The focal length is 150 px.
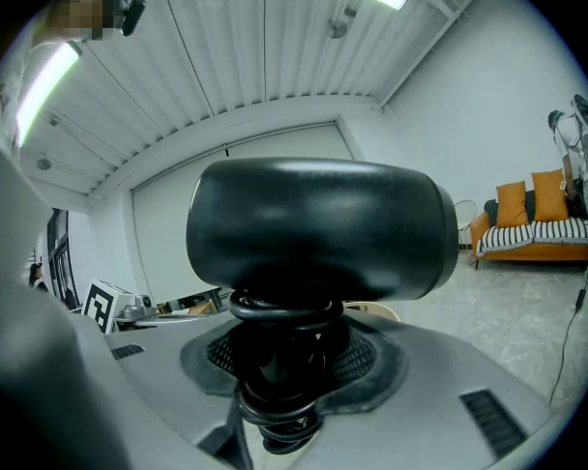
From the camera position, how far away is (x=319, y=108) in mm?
1725

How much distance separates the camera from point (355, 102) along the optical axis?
71.10 inches

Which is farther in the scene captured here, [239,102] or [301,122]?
[301,122]

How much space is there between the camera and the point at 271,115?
1615 millimetres

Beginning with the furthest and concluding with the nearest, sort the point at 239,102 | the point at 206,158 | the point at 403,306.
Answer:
the point at 206,158 > the point at 239,102 > the point at 403,306

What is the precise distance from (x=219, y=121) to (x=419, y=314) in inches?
124.04

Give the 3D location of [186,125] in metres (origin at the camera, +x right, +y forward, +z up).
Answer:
(-1.468, 1.424, 1.485)

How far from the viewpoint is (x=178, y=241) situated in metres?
1.65

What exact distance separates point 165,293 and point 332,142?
3.27 meters

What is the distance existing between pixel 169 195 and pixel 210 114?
49.44 inches

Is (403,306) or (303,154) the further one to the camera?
(303,154)

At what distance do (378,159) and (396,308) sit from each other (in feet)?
6.48

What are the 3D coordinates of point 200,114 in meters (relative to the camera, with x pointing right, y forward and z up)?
(-1.234, 1.393, 1.584)

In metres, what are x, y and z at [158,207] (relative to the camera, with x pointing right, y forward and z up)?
(-1.951, 1.634, 0.385)

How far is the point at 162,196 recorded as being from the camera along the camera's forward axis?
65.08 inches

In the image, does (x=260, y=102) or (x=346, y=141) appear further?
(x=346, y=141)

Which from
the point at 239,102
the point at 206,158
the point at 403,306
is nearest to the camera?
the point at 403,306

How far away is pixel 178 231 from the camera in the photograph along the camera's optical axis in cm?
165.8

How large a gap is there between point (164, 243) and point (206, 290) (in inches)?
34.58

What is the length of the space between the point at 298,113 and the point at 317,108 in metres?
0.31

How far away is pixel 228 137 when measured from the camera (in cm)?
171.3

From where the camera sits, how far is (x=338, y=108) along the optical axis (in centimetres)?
179.2

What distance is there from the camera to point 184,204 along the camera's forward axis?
1.69 m
